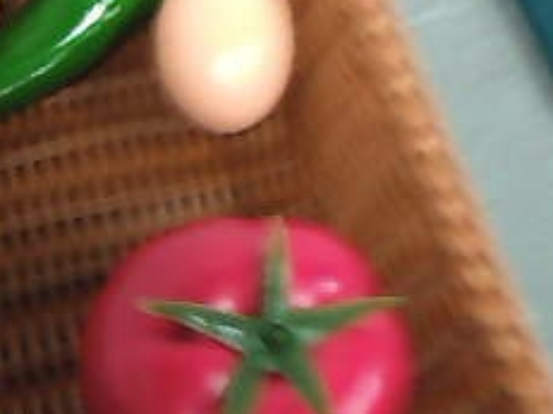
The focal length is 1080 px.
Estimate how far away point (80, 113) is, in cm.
35.3
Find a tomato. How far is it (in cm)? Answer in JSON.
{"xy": [242, 352], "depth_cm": 25.7}
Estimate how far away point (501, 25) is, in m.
0.41
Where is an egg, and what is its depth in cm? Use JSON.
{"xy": [228, 20], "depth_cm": 32.9}
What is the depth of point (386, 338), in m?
0.27
